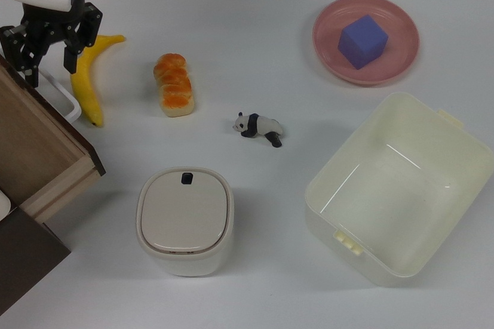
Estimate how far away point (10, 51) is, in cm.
67.5
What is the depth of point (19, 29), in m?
0.67
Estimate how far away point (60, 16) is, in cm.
65.8
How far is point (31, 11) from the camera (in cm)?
65.4
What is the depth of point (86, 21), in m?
0.74
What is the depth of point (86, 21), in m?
0.74
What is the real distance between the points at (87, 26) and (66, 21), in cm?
8.6
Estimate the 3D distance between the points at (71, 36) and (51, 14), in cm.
7.2
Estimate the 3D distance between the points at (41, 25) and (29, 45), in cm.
4.4
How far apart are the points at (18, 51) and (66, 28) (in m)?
0.07
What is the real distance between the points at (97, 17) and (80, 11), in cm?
7.0
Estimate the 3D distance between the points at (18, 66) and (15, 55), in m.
0.02
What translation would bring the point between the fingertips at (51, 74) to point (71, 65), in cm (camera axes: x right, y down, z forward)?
2.7, -1.4, 0.9
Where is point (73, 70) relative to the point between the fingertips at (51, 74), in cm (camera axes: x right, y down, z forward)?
2.8, -0.9, 1.3
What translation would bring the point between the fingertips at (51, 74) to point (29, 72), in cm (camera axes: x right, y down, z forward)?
-1.0, 0.3, -4.7
